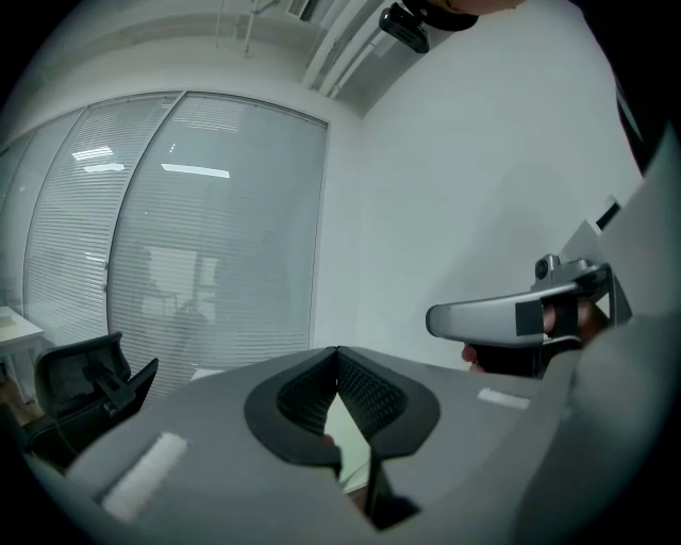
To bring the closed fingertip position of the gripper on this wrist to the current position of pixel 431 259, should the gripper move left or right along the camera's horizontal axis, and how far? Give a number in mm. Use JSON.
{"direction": "right", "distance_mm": 366}

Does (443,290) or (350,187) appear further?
(350,187)

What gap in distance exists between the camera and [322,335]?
2.664ft

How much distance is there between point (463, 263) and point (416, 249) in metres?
0.210

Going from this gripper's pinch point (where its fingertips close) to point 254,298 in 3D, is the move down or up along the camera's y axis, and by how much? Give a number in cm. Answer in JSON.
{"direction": "down", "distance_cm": 7.7}

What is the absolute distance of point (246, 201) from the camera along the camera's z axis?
0.666 meters

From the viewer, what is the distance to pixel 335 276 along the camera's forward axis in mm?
874

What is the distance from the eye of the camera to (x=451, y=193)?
50.8 centimetres

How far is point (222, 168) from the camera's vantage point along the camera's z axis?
0.603 metres

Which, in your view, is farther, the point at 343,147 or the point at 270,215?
the point at 343,147

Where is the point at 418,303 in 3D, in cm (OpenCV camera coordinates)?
(33.7, 14.3, 62.7)

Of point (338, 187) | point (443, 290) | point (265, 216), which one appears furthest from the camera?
point (338, 187)

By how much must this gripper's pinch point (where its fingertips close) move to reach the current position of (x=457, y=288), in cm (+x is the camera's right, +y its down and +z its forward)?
(41.4, 1.4, 38.4)

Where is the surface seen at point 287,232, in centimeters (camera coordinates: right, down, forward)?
(-25.2, -18.6, 76.6)

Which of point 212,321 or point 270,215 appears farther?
point 270,215

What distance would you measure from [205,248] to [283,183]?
0.496m

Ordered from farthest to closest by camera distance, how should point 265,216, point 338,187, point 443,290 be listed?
1. point 338,187
2. point 265,216
3. point 443,290

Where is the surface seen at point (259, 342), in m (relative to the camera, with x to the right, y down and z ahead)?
(-0.373, 0.340, 0.672)

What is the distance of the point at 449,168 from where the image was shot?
0.503m

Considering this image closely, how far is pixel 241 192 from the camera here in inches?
25.70

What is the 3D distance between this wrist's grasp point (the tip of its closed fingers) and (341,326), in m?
0.799

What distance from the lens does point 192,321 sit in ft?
1.736

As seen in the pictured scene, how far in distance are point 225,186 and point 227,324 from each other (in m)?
0.635

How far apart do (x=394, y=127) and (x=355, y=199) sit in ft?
1.709

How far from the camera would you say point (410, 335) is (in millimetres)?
636

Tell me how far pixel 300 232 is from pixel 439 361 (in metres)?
0.848

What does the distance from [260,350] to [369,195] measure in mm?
1040
